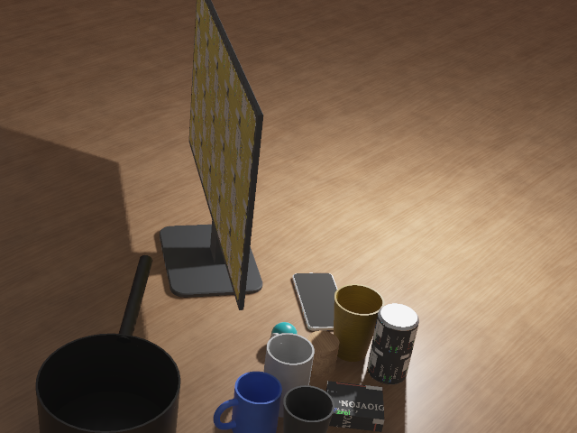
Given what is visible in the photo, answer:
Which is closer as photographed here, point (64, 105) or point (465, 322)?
point (465, 322)

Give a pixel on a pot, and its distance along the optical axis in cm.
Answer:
[110, 380], 140.7 cm

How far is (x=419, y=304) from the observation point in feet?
5.571

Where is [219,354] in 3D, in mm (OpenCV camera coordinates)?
(-114, 229, 1522)

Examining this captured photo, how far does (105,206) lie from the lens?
1862 millimetres

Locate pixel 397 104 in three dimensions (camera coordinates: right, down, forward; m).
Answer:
(0.283, -0.293, 2.417)

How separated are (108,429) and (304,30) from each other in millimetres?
1716

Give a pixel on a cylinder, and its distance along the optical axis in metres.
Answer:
(324,352), 1.479 metres

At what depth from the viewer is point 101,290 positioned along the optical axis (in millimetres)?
1630

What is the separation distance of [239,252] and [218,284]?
0.245 metres

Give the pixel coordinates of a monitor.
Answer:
(221, 172)

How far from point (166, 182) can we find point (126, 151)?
0.159m

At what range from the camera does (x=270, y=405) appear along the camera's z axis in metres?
1.332

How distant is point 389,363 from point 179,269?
1.449ft

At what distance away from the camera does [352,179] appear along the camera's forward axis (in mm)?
2058

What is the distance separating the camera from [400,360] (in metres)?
1.475

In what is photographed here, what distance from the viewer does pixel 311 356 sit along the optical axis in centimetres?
138.1

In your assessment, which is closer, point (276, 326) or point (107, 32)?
point (276, 326)

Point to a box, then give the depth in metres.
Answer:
(356, 406), 1.417 metres

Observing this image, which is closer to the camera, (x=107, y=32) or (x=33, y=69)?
(x=33, y=69)

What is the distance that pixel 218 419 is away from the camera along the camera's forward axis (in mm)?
1336
